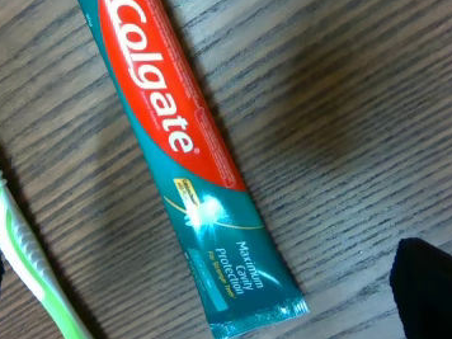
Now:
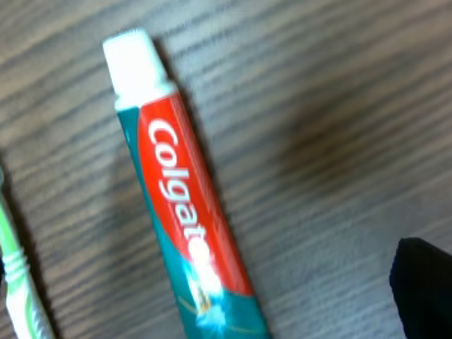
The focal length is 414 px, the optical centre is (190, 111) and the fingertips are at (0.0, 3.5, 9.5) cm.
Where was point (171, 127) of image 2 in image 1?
[137, 3]
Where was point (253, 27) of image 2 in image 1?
out of view
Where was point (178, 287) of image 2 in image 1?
[163, 186]
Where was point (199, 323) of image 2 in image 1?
[189, 221]
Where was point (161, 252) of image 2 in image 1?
[141, 149]
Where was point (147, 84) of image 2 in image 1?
out of view
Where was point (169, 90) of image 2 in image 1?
out of view
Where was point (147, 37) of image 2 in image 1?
out of view
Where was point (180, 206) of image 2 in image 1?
[156, 94]
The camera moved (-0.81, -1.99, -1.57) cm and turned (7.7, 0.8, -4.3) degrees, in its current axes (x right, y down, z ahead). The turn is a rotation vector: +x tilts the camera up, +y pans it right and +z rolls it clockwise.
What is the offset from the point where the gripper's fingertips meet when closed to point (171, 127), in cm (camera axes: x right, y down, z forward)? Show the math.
Same point in image 1: (137, 3)
Lens distortion: small
With the camera's turn undone = (137, 3) rotated by (-7.7, -0.8, 4.3) degrees = (139, 57)
Disparity in y = 57 - 127 = -70 px
Pixels from centre = 57 - 111 = -54 px
Depth = (focal length · move down - pixels from centre · move ahead) / disparity = (414 · (-1.99) - (-54) · (-1.57)) / (-70) = (-823.86 - 84.78) / (-70) = -908.64 / (-70) = 13.0 cm
Right of the camera = (x - centre x) · depth / focal length = (171 - 190) · 13.0 / 414 = -0.6 cm
Down from the camera = (y - centre y) · depth / focal length = (127 - 111) · 13.0 / 414 = 0.5 cm
Offset = (right, down, depth) - fingertips = (-0.6, 0.5, 13.0) - (0.0, 3.5, 9.5) = (-0.6, -3.0, 3.5) cm
Is that point where the fingertips would close? no
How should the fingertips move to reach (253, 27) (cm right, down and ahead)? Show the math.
Same point in image 1: out of view, so can't triangulate
Estimated depth ≈ 14.1 cm
Right of the camera = (x - centre x) · depth / focal length = (253 - 190) · 14.1 / 414 = 2.1 cm
Down from the camera = (y - centre y) · depth / focal length = (27 - 111) · 14.1 / 414 = -2.9 cm
Offset = (right, down, depth) - fingertips = (2.1, -2.9, 14.1) - (0.0, 3.5, 9.5) = (2.1, -6.4, 4.6) cm
Is that point where the fingertips would close? no
